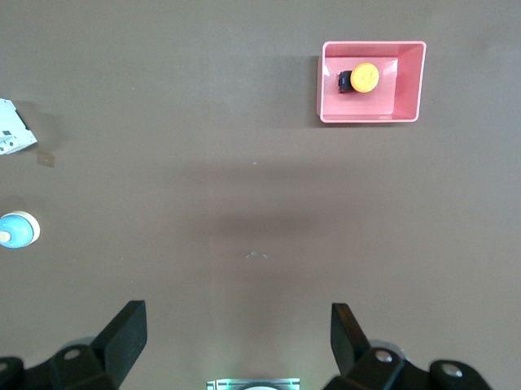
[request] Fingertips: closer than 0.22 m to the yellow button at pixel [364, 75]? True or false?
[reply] False
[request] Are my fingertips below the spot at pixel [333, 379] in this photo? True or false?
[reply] False
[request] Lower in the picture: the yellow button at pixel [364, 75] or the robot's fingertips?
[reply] The robot's fingertips
